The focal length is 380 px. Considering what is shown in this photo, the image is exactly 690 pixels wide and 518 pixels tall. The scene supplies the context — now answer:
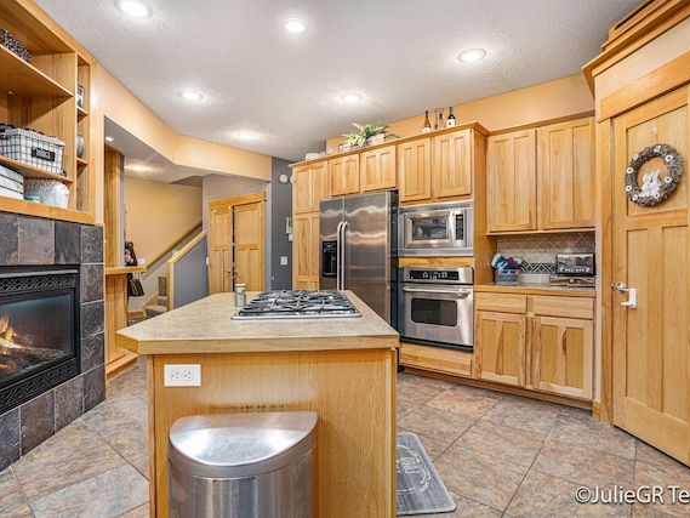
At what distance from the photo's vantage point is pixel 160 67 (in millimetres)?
3062

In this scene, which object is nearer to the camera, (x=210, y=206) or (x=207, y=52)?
(x=207, y=52)

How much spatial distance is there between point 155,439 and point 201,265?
5.96m

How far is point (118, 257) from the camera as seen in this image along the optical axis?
4.18 metres

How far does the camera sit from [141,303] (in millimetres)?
7023

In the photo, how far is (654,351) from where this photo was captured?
221 cm

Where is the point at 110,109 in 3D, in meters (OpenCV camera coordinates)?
(-2.00, -1.28, 3.23)

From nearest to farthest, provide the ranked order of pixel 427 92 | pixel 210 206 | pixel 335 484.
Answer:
pixel 335 484
pixel 427 92
pixel 210 206

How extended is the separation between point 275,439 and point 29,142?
2.55 meters

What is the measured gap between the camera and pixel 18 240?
218 cm

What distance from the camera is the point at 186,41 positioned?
271cm

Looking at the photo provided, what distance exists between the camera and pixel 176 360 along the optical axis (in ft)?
4.04

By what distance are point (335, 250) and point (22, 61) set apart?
2771 millimetres

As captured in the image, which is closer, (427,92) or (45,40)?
(45,40)

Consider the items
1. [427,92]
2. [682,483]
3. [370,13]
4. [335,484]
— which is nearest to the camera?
[335,484]

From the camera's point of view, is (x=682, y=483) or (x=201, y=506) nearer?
(x=201, y=506)

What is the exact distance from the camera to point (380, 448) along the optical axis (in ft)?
4.23

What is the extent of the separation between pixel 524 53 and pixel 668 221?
5.22 ft

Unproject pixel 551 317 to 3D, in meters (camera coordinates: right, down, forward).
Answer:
(1.58, 0.45, 2.87)

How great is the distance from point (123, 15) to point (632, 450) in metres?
4.10

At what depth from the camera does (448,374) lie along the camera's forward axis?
11.2 ft

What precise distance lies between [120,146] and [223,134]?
3.94ft

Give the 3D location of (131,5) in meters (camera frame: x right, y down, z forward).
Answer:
(-1.31, -1.55, 2.31)
